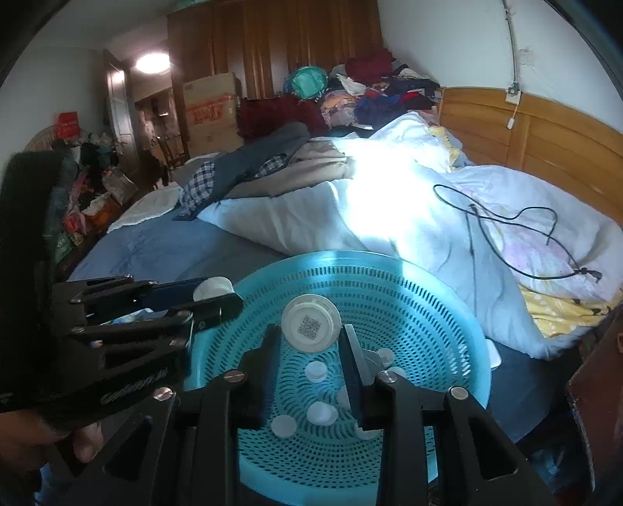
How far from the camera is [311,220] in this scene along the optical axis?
25.40 inches

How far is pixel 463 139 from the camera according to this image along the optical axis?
1.08 m

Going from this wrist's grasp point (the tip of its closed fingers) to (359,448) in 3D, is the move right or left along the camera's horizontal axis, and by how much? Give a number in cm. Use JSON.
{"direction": "right", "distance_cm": 6.5}

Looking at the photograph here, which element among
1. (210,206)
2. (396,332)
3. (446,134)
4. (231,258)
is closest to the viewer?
(396,332)

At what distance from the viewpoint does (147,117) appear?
7.252 ft

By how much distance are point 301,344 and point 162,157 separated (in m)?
4.06

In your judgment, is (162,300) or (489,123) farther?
(489,123)

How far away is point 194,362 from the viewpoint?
0.25 meters

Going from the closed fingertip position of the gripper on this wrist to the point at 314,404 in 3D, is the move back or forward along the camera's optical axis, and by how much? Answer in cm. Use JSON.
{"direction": "forward", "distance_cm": 16.9}

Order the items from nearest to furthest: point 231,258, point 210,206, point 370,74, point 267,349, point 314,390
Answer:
point 267,349, point 314,390, point 231,258, point 210,206, point 370,74

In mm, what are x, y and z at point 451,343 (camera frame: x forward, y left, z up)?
(279, -198, -104)

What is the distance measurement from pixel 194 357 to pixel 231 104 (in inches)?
73.03

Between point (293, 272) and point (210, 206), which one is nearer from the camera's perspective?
point (293, 272)

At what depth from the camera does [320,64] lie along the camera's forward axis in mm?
1614

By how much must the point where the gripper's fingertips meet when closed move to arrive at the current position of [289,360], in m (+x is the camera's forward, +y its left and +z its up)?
(0.243, 0.032, -0.113)

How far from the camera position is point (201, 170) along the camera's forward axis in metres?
0.82

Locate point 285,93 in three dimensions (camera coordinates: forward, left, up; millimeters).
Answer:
(1596, 183, 1452)

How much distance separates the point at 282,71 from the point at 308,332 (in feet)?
7.83

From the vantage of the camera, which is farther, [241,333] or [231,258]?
[231,258]

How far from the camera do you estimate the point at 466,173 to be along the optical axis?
0.72 meters

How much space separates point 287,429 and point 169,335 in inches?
10.03

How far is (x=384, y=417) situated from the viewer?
64 millimetres

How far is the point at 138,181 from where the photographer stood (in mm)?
2037

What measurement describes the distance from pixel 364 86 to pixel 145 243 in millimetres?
1853

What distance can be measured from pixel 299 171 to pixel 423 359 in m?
0.76

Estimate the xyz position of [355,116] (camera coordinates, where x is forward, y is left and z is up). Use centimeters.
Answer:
(144.1, -33.7, 108.7)

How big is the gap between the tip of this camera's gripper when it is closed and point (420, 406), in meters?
0.08
